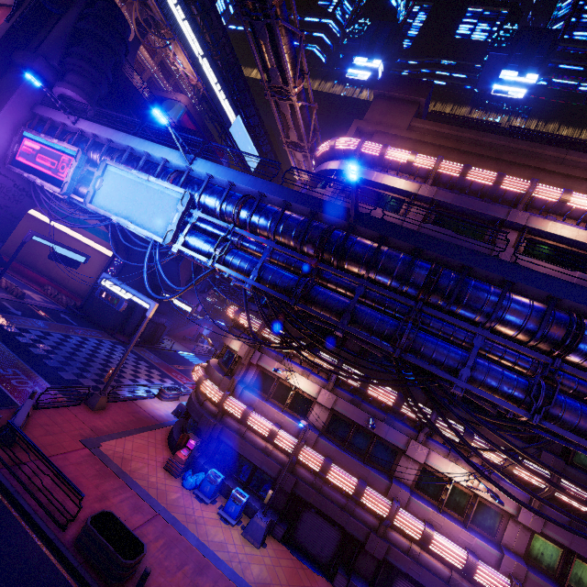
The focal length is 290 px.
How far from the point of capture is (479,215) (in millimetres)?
17172

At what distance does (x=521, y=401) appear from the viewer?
1090 centimetres

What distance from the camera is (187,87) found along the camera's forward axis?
2805 inches

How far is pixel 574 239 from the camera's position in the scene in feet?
50.6

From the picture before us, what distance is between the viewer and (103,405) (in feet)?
59.6

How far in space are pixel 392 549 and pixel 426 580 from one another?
1.67 meters

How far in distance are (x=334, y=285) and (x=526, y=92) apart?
10348 cm

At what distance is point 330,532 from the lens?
14930 mm

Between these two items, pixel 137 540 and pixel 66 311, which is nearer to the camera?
pixel 137 540

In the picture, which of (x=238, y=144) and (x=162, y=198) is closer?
(x=162, y=198)

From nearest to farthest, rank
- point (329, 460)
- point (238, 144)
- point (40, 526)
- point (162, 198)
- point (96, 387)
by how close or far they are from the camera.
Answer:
point (40, 526) → point (329, 460) → point (162, 198) → point (96, 387) → point (238, 144)

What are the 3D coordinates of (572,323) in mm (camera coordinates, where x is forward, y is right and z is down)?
(10461, 9954, 1062)

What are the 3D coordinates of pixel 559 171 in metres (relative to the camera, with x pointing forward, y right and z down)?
(17.92, 16.27, -7.42)

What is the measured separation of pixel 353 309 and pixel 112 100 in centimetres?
2952

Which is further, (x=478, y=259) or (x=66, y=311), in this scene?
(x=66, y=311)

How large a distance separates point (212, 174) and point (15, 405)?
15.6m

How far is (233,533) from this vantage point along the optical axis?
45.4ft

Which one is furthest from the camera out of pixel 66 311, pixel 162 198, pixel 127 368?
pixel 66 311

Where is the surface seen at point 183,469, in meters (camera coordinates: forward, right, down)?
(16.08, -6.00, 9.62)

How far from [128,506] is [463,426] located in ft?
50.6

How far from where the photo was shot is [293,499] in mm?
15625

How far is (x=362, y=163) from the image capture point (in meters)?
20.0

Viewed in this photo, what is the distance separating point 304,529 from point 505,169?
24.5 m
